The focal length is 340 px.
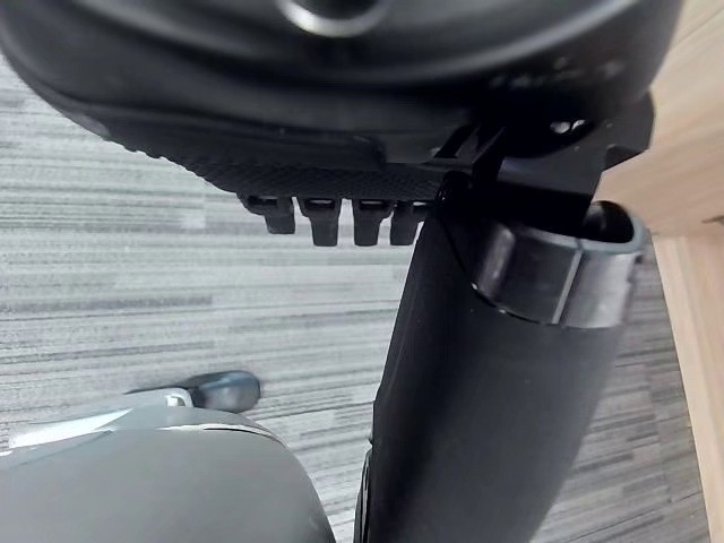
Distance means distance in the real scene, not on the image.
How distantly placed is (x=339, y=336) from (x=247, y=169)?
0.557 m

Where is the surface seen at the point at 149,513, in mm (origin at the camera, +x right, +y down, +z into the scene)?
(-60, 60, 91)

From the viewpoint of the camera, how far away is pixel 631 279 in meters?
0.042

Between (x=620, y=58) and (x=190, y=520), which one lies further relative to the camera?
(x=190, y=520)

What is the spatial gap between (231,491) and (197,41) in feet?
0.374

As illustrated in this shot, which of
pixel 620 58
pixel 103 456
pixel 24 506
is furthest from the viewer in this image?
pixel 103 456

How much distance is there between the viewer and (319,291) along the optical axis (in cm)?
61.6

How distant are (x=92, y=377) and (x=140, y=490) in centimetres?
54.0

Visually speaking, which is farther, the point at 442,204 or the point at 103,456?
the point at 103,456

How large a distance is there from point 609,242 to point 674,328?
1113mm

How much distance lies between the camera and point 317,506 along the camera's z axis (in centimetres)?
11.2

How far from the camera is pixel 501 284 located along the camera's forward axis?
42 mm

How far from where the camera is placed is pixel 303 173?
7.6 centimetres

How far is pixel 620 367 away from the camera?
31.13 inches

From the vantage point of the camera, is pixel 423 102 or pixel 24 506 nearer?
pixel 423 102

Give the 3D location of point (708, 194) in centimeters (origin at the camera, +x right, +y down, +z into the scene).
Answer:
(69.2, -19.6, 68.7)

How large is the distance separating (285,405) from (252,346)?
0.373 ft

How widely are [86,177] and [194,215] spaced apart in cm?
16.6

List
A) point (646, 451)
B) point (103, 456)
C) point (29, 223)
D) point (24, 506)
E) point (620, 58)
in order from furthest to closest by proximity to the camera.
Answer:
1. point (646, 451)
2. point (29, 223)
3. point (103, 456)
4. point (24, 506)
5. point (620, 58)

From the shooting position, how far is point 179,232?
1.851ft

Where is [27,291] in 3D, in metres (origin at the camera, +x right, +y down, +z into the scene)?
(-0.512, 0.004, 0.495)

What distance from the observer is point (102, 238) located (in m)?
0.533

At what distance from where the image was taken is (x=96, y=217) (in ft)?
1.753
